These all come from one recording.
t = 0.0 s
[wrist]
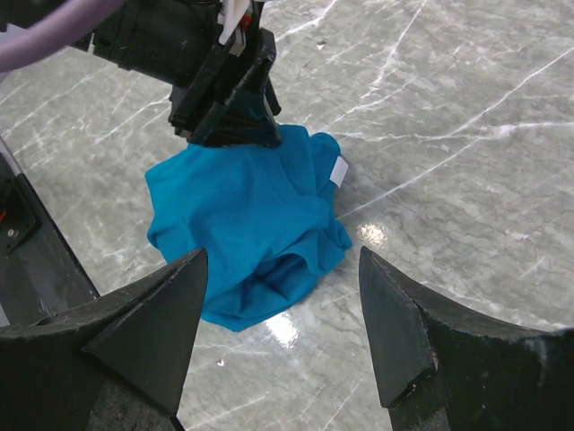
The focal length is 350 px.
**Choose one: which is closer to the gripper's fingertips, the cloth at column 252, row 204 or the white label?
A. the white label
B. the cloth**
B

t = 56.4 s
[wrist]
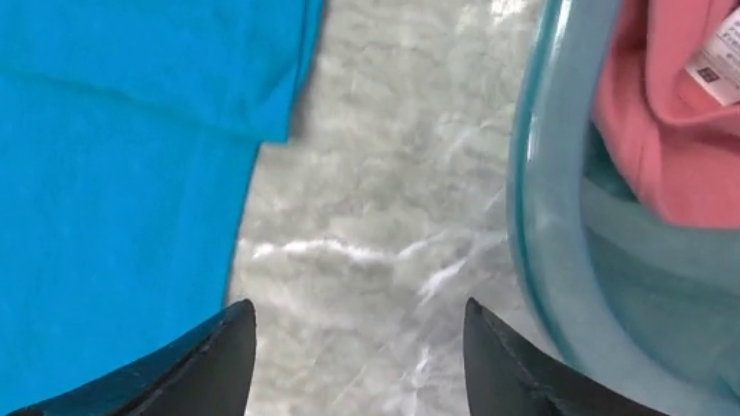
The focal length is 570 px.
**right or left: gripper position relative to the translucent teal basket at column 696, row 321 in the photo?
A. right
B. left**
B

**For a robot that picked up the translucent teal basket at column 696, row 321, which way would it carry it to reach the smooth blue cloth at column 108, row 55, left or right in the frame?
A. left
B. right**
A

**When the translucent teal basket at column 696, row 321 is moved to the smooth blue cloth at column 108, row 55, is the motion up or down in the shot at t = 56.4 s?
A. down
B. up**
B

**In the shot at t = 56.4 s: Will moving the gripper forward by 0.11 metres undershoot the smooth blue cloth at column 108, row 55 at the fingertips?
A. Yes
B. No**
B

